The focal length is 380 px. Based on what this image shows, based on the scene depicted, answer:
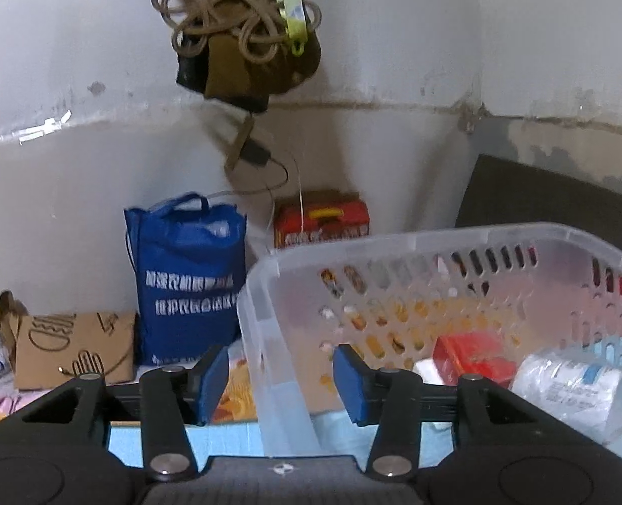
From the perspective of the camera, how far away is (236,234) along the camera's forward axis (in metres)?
0.792

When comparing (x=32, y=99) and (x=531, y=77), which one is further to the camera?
(x=531, y=77)

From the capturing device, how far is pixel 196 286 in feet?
2.505

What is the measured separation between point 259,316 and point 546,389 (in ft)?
0.541

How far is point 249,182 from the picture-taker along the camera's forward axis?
0.914 metres

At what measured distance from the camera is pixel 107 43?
25.53 inches

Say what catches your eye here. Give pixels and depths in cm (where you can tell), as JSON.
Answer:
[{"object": "red box", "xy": [474, 356], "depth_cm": 23.0}, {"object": "blue shopping bag", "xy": [187, 278], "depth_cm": 75.4}, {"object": "clear plastic basket", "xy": [472, 242]}, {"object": "dark board", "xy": [582, 212], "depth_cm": 85.5}, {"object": "red carton", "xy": [321, 220], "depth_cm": 99.6}, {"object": "brown paper bag", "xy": [74, 351], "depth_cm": 72.1}]

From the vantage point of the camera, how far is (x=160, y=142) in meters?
0.782

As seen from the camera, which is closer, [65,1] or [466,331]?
[466,331]

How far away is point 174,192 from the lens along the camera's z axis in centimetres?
83.5

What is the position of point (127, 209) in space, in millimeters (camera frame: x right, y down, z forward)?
(-413, -102, 777)

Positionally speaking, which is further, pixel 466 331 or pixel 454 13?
pixel 454 13

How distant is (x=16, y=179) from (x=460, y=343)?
887mm

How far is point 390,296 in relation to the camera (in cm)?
25.3

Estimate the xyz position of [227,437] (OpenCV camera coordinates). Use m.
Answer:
(-0.058, 0.132, 0.240)

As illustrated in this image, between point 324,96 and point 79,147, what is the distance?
621 millimetres

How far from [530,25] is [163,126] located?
1.165 meters

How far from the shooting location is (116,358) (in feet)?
2.439
